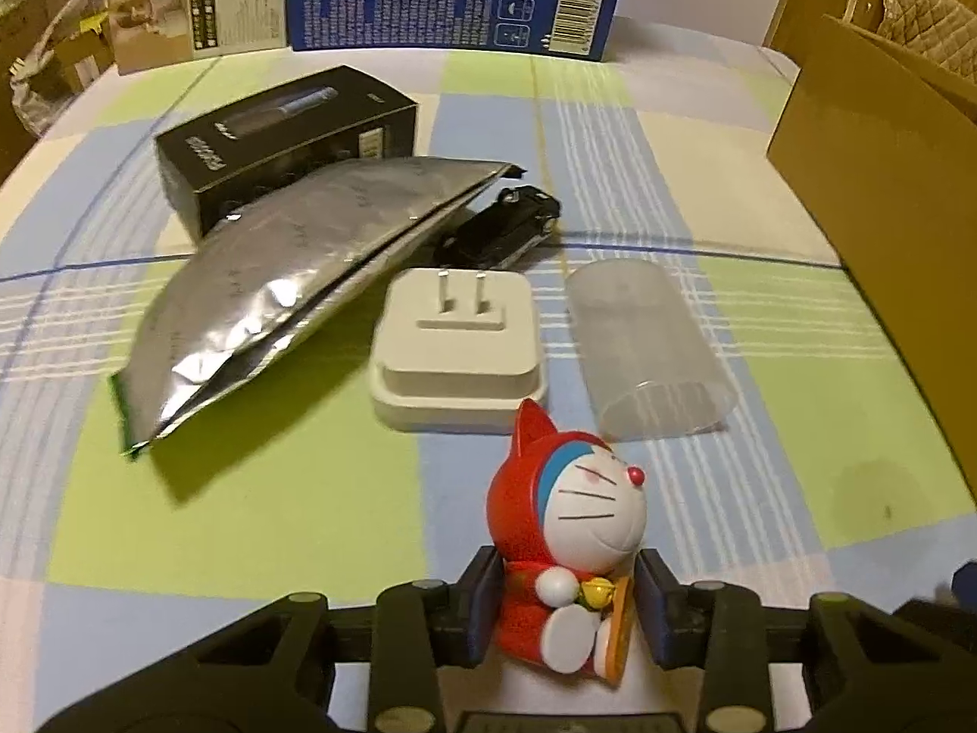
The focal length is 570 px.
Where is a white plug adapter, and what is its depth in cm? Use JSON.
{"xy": [458, 354], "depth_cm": 19.0}
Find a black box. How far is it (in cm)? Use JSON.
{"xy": [235, 153], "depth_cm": 20.9}
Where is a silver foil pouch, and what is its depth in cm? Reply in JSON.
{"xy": [294, 256], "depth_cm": 17.8}
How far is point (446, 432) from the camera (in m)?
0.20
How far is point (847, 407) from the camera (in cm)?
25.1
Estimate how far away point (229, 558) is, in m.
0.16
